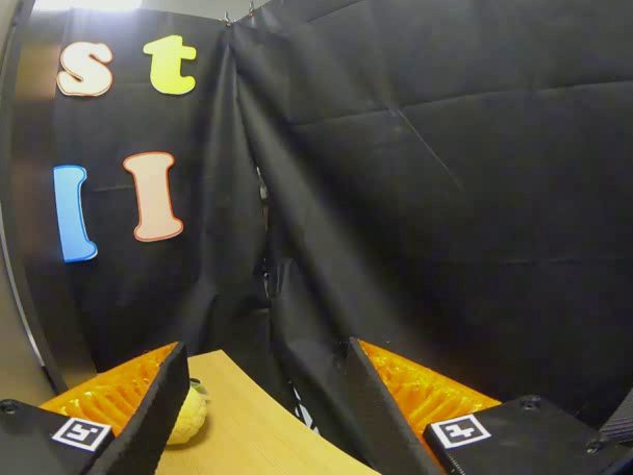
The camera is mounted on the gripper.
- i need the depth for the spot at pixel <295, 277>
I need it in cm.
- Approx. 109 centimetres.
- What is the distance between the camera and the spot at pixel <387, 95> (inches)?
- Approx. 28 inches.
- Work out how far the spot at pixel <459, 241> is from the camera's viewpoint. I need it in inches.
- Approx. 26 inches.
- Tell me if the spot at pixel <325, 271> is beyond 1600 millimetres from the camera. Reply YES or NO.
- NO.
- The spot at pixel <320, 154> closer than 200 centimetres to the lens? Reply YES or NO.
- YES.
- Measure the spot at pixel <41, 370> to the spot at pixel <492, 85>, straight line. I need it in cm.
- Approx. 88 centimetres.
